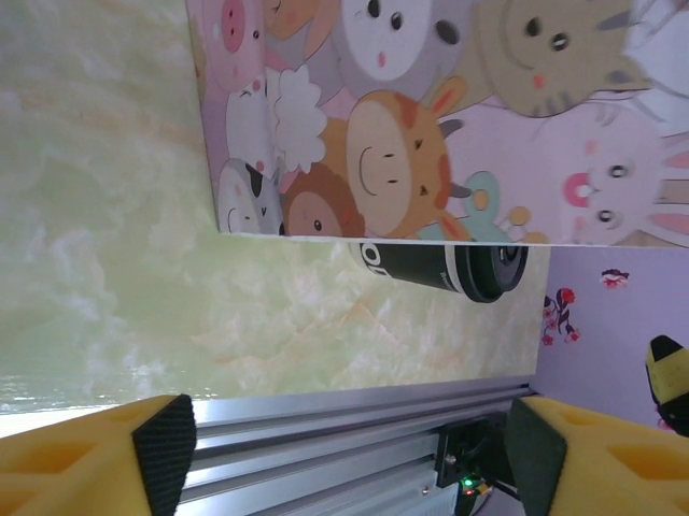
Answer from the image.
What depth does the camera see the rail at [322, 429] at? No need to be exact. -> 0.35 meters
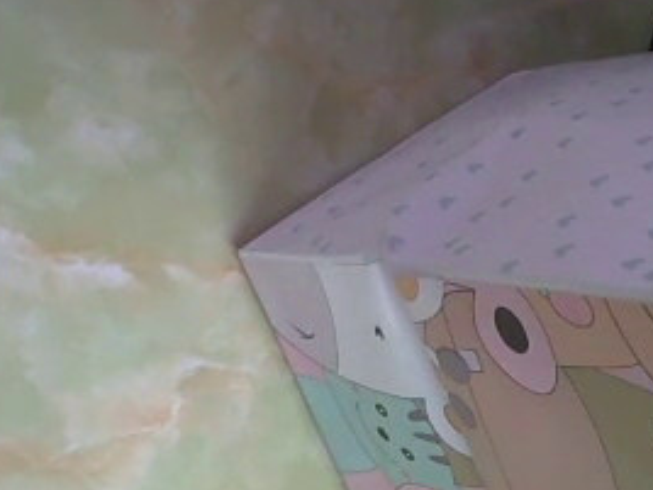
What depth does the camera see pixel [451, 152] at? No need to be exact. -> 0.23 meters
